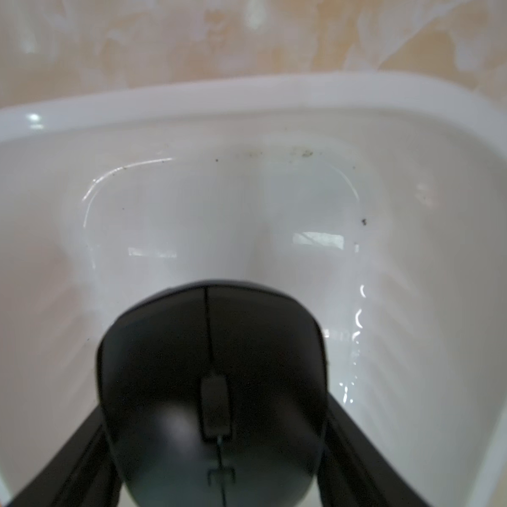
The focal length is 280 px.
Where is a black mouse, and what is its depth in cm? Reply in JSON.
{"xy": [197, 388], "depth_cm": 6.2}
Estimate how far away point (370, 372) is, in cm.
14.4
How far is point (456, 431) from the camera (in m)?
0.092
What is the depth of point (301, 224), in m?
0.124
